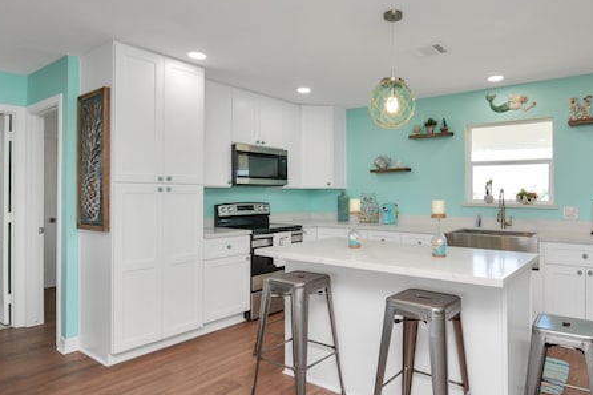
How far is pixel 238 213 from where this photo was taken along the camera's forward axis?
15.1ft

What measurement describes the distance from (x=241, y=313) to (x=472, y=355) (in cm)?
259

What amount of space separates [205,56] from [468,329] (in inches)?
111

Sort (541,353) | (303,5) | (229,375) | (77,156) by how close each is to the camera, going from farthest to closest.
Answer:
(77,156)
(229,375)
(303,5)
(541,353)

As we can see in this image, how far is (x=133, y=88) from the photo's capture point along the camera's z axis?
3241 millimetres

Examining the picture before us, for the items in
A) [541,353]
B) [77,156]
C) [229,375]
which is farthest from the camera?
[77,156]

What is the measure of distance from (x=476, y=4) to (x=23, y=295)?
15.1 ft

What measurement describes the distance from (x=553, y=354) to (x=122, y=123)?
12.6ft

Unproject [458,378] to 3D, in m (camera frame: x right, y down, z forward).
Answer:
(0.86, 0.96, 2.08)

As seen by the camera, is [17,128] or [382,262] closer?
[382,262]

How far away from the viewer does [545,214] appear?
12.2 ft

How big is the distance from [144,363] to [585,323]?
9.83 ft

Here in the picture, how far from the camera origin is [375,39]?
9.39 ft

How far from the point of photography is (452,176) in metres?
4.38

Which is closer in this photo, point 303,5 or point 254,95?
point 303,5

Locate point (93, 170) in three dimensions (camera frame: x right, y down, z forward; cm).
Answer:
(-152, -21, 330)

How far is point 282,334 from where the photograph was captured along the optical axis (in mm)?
3708

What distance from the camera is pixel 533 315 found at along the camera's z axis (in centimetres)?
322

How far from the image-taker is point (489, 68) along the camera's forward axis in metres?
3.40

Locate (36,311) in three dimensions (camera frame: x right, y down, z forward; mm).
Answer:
(-2511, 1115, 4335)

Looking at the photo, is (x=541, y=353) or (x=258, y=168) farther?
(x=258, y=168)

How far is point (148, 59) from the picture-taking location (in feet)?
10.9

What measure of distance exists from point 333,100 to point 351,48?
181 centimetres
